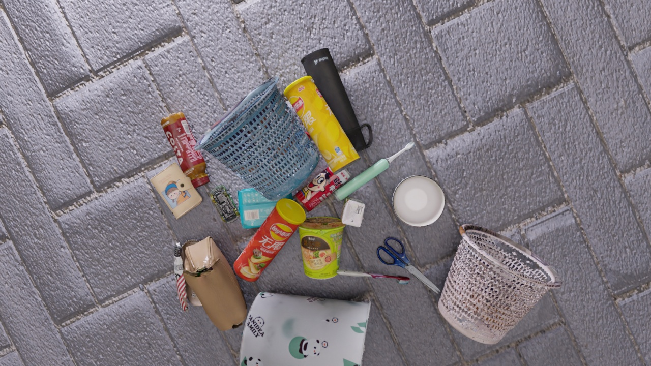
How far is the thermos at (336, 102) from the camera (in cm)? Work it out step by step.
Opposite edges: (312, 52), (365, 149)
Physical size parallel to the image plane: about 25.2 cm
Apparent size = sqrt((365 - 312)^2 + (149 - 52)^2) = 111 px
Focal length: about 470 px
Depth = focal length * physical size / apparent size = 470 * 25.2 / 111 = 106.7 cm
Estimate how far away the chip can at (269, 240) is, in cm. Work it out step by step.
Opposite edges: (296, 202), (242, 279)
Physical size parallel to the image plane: about 21.1 cm
Apparent size = sqrt((296 - 242)^2 + (279 - 202)^2) = 94 px
Depth = focal length * physical size / apparent size = 470 * 21.1 / 94 = 105.5 cm
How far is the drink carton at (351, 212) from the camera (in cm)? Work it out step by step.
Opposite edges: (356, 199), (350, 225)
Physical size parallel to the image plane: about 5.9 cm
Apparent size = sqrt((356 - 350)^2 + (225 - 199)^2) = 27 px
Depth = focal length * physical size / apparent size = 470 * 5.9 / 27 = 102.7 cm
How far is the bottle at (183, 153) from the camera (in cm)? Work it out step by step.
Opposite edges: (170, 114), (201, 185)
Physical size parallel to the image plane: about 18.1 cm
Apparent size = sqrt((201 - 170)^2 + (185 - 114)^2) = 77 px
Depth = focal length * physical size / apparent size = 470 * 18.1 / 77 = 110.5 cm
